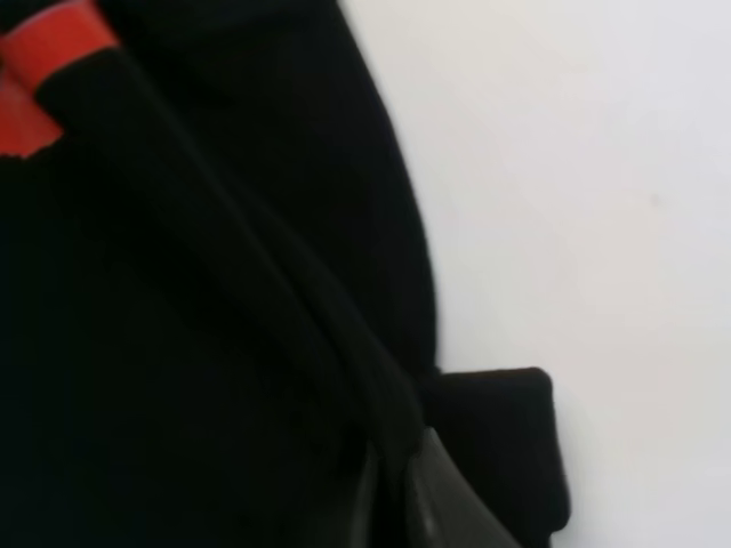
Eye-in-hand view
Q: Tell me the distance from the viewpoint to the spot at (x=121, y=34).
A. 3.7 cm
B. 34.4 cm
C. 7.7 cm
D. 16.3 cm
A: D
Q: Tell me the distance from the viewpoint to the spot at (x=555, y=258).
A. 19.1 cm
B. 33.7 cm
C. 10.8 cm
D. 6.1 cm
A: A
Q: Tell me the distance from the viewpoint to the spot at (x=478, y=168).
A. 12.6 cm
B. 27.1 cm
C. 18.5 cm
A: C
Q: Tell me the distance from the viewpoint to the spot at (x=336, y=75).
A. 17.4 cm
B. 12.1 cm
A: A
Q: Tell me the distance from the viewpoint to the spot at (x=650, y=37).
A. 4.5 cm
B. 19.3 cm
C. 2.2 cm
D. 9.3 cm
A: B
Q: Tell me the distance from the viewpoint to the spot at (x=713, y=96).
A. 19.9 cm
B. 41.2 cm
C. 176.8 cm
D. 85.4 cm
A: A
